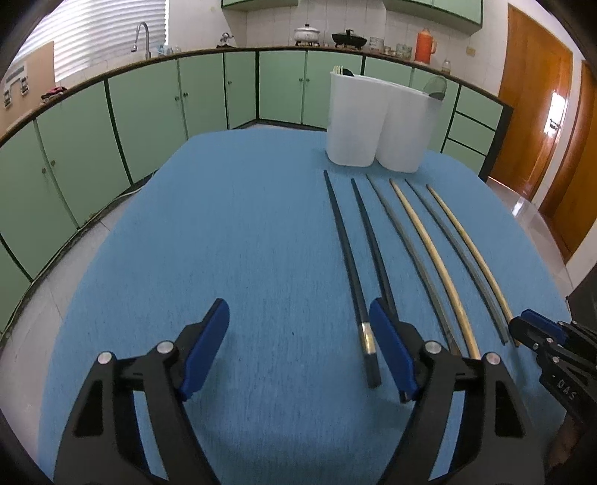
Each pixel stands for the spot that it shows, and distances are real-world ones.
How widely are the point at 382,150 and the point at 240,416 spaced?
33.4 centimetres

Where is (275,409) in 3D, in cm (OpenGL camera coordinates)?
(-1.3, -9.0, -10.1)

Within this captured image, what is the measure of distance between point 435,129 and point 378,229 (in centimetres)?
171.0

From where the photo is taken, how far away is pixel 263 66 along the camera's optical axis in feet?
5.11

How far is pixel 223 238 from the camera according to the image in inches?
7.50

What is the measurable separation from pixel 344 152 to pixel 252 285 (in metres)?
0.21

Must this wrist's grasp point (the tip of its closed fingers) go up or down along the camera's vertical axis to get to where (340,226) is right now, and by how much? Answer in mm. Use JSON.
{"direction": "up", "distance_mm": 51}

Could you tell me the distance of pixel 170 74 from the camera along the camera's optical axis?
92.4 centimetres

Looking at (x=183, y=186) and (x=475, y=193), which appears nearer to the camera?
(x=183, y=186)

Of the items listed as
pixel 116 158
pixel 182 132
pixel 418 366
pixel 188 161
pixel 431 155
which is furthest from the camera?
pixel 182 132

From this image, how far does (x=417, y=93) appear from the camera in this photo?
0.21 m

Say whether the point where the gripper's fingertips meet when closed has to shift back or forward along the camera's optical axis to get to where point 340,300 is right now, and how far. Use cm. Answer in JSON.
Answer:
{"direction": "forward", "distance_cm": 2.3}

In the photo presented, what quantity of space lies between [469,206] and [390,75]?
1582mm

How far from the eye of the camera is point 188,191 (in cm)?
24.0

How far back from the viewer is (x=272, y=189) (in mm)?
245

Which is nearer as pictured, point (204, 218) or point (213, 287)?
point (213, 287)

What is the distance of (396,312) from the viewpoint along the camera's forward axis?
0.471 ft

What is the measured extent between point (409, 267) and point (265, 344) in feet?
0.42

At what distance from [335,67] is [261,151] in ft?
0.54

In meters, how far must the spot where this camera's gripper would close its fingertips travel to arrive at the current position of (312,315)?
0.02

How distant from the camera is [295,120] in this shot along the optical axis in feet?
6.03

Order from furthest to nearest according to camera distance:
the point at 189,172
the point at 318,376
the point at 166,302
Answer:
the point at 189,172, the point at 166,302, the point at 318,376

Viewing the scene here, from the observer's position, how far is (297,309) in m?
0.15

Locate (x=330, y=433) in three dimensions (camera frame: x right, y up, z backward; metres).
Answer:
(0.016, -0.101, -0.092)

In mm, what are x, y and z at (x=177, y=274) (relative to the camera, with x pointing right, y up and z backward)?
(-95, -23, -161)

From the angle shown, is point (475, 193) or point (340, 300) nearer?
point (340, 300)

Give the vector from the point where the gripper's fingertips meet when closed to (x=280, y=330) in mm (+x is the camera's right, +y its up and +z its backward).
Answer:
(-12, -19, -6)
